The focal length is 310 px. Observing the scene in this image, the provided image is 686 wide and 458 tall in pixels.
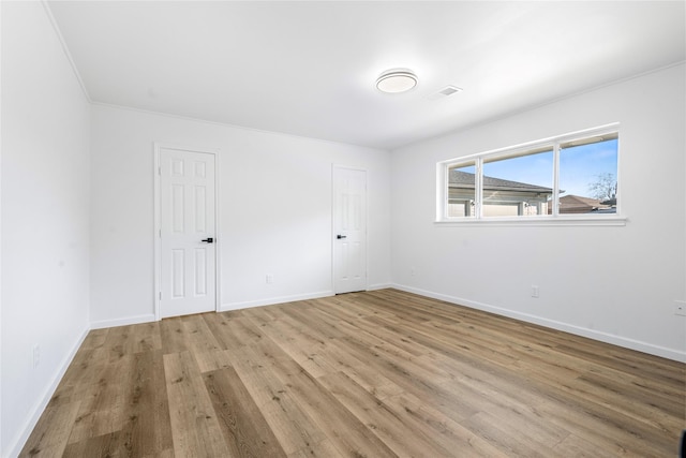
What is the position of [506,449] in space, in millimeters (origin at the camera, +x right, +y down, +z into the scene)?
(842, 1138, 1581)

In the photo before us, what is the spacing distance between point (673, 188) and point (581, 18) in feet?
5.83

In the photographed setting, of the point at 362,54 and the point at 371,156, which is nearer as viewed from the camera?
the point at 362,54

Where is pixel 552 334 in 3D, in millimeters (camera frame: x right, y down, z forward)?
(2247, 1127, 3291)

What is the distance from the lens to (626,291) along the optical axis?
2.97m

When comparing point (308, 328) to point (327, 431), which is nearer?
point (327, 431)

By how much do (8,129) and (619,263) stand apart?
4.68 m

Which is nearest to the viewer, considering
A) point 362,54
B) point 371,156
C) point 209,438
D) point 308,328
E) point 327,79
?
point 209,438

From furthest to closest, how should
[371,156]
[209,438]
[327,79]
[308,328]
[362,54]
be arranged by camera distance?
[371,156] > [308,328] > [327,79] > [362,54] > [209,438]

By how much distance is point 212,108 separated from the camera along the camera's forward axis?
12.2ft

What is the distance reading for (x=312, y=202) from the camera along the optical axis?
503 cm

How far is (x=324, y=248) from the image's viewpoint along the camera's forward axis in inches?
202

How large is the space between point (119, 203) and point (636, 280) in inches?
218

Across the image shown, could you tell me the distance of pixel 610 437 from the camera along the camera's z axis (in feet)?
5.51

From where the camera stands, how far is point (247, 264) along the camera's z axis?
4434 millimetres

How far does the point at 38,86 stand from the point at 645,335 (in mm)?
5145

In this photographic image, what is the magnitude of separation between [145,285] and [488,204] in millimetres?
4655

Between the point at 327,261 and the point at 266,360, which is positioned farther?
the point at 327,261

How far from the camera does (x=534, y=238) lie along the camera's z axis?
3682 mm

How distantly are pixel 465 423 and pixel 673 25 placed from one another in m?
3.06

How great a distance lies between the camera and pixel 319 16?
2090mm

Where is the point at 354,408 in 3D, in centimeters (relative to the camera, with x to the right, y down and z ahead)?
(7, 114, 195)

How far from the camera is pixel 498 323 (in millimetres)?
3652
